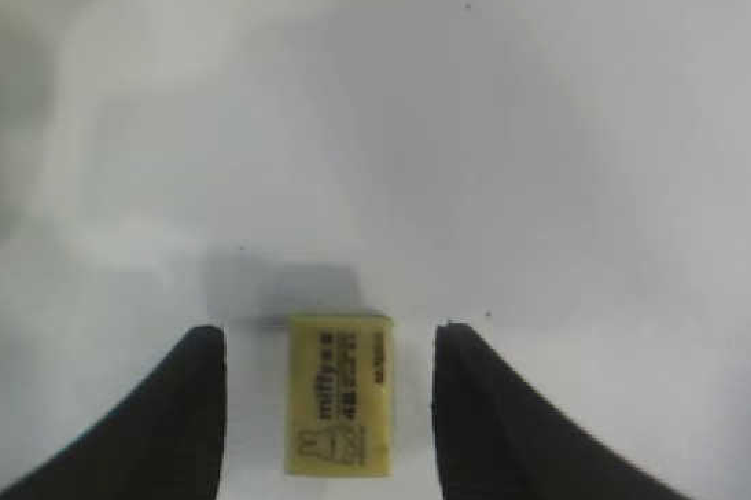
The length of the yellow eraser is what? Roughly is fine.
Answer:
32 millimetres
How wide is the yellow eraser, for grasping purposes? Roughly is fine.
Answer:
21 millimetres
